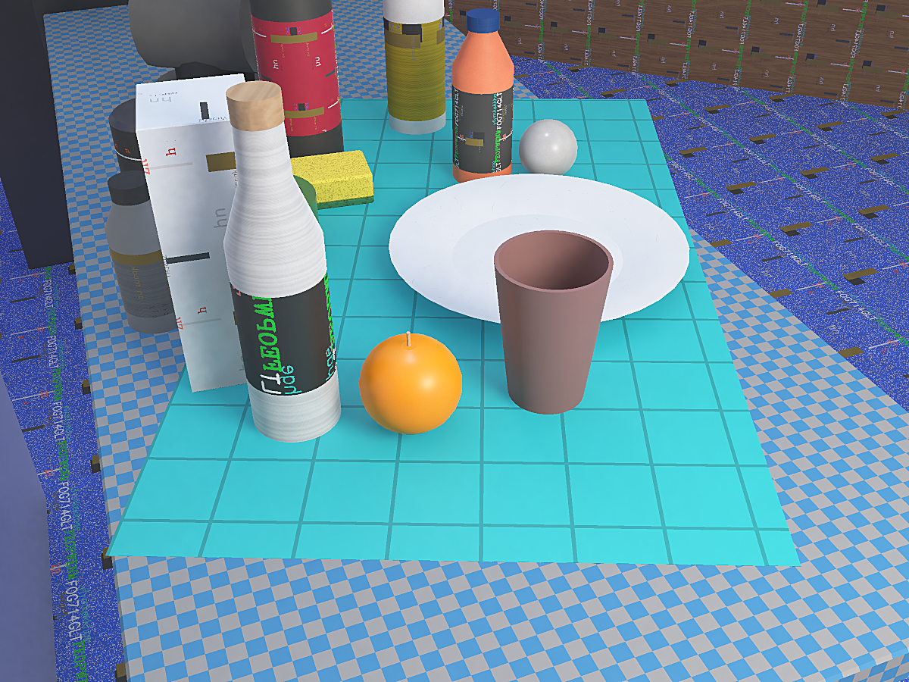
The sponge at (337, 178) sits 35.2 in from the camera.
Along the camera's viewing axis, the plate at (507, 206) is 35.1 in out.
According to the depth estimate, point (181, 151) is 23.1 in from the camera.
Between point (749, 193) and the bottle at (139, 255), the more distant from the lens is point (749, 193).
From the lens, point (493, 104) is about 35.1 in away.
